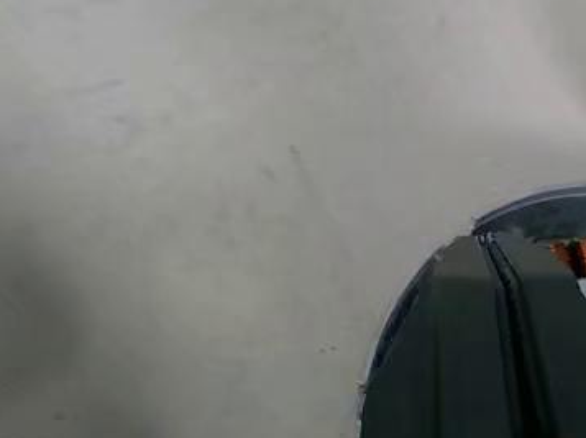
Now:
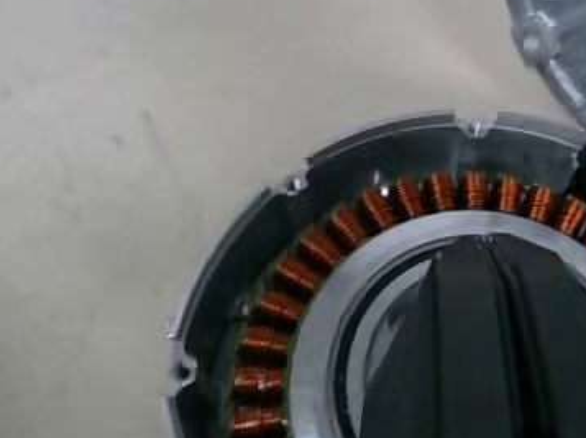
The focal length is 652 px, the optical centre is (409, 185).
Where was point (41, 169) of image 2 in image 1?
[201, 195]
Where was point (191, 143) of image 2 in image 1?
[337, 180]
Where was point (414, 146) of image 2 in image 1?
[567, 212]
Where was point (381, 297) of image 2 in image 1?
hidden
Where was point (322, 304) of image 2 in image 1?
hidden
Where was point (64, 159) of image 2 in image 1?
[221, 187]
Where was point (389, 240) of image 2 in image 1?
hidden
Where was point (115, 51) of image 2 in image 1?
[265, 84]
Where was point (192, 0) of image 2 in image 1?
[335, 38]
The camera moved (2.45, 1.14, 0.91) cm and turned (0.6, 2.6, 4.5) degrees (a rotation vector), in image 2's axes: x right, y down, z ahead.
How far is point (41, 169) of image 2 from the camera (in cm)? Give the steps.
Same point in image 1: (201, 195)
Lens distortion: small
Without the rotation = (201, 195) rotated by (-0.6, -2.6, -4.5) degrees = (170, 220)
Parallax in x = 170 - 41 = 129 px
Pixels from centre = 170 - 409 = -239 px
Depth = (focal length * move right - pixels from centre * move ahead) / parallax = (652 * 2.45 - (-239) * 0.91) / 129 = (1597.4 - (-217.49)) / 129 = 1814.89 / 129 = 14.1 cm
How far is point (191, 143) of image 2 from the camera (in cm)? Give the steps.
Same point in image 1: (337, 180)
Lens distortion: small
Without the rotation = (337, 180) rotated by (-0.6, -2.6, -4.5) degrees = (307, 194)
Parallax in x = 307 - 191 = 116 px
Pixels from centre = 307 - 409 = -102 px
Depth = (focal length * move right - pixels from centre * move ahead) / parallax = (652 * 2.45 - (-102) * 0.91) / 116 = (1597.4 - (-92.82)) / 116 = 1690.22 / 116 = 14.6 cm
